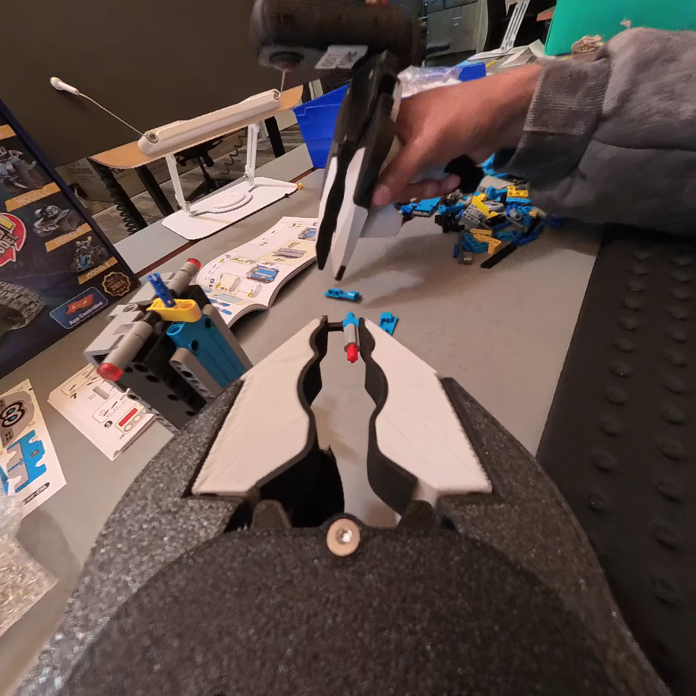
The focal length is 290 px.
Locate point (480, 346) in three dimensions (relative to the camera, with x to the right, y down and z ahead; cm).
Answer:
(10.4, -0.1, 23.0)

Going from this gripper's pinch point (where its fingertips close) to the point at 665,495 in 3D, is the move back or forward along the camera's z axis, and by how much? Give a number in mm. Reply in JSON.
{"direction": "back", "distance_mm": 22}

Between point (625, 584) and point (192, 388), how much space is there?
0.681ft

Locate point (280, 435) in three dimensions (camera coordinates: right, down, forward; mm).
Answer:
(-17, 22, 75)

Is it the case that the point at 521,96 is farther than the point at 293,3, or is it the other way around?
the point at 521,96

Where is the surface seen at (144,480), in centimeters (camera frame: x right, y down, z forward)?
(-4.5, 2.9, 6.4)

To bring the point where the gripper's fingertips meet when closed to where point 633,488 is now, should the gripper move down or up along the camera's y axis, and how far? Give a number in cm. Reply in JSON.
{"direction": "down", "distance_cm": 7.9}

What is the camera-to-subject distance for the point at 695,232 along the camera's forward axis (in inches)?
8.55

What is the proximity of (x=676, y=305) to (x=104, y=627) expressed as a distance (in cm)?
31.2

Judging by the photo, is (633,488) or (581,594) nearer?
(581,594)

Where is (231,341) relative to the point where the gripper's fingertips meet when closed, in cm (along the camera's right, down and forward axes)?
(-7.1, 1.0, 2.6)

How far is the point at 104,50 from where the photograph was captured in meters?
0.33

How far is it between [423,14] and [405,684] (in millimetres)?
6420

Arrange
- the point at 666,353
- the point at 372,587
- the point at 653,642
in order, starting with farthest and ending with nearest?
the point at 666,353
the point at 653,642
the point at 372,587

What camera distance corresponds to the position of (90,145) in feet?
1.11

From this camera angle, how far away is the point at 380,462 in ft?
0.23

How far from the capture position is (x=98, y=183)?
108.84 inches

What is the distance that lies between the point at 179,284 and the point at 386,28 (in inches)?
9.01

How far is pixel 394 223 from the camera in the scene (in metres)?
0.27

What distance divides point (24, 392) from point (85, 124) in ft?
0.99

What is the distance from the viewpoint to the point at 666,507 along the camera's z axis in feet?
0.42

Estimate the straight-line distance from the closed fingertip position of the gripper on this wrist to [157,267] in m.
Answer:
0.40

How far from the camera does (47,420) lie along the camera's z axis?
10.09 inches

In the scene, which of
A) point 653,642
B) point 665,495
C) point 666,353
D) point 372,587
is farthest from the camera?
point 666,353

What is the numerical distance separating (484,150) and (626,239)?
0.15 meters

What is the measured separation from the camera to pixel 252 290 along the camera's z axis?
32.2 cm

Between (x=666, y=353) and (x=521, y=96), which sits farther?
(x=521, y=96)
